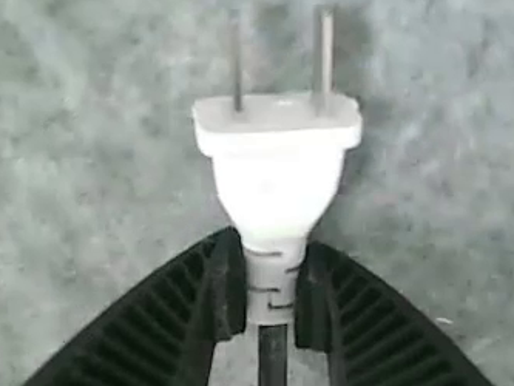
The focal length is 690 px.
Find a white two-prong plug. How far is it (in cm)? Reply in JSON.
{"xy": [277, 145], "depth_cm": 10.0}
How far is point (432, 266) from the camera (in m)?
0.126
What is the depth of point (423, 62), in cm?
10.9
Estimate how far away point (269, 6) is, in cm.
10.5
